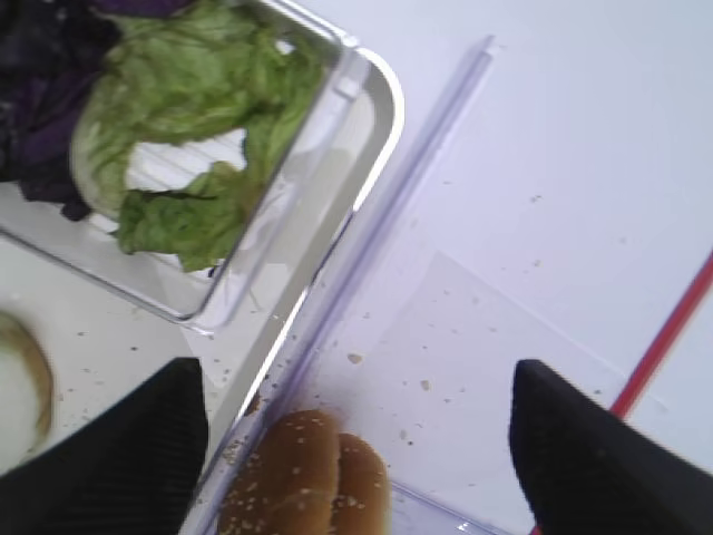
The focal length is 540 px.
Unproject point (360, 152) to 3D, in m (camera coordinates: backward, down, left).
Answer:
(-0.270, -0.049, 0.000)

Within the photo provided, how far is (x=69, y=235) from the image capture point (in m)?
0.271

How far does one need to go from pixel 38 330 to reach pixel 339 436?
162 millimetres

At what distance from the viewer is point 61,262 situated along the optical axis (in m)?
0.273

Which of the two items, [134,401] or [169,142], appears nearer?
[134,401]

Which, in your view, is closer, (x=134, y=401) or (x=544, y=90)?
(x=134, y=401)

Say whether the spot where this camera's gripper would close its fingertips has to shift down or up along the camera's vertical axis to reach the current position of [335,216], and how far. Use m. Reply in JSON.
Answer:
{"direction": "up", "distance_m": 0.050}

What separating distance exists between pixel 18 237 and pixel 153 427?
226 millimetres

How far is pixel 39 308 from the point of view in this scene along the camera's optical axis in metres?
0.276

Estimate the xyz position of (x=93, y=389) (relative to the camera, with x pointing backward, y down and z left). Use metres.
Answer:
(-0.283, 0.072, 0.138)

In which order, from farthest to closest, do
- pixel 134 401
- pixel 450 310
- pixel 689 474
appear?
1. pixel 450 310
2. pixel 134 401
3. pixel 689 474

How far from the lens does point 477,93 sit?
0.271 metres

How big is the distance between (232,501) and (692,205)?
0.877ft

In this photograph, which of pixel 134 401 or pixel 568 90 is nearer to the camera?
pixel 134 401

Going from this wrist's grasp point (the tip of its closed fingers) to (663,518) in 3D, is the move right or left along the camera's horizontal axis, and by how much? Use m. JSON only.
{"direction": "right", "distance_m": 0.036}

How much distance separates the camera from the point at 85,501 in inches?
2.78

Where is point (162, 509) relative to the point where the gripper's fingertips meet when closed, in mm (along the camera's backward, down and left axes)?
(22, 13, 35)

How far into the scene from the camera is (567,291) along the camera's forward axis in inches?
11.40

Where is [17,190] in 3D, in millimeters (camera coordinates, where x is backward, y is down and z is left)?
(-266, -29, 166)

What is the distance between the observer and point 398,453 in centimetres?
29.9

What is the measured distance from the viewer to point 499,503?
0.307 meters

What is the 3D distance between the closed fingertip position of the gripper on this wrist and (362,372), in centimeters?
17.5

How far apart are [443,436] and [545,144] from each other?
0.539ft

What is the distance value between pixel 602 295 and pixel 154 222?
0.757ft

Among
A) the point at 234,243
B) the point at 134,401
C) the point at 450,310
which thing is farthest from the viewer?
the point at 450,310

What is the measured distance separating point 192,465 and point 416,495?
224 millimetres

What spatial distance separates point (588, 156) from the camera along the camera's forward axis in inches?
10.98
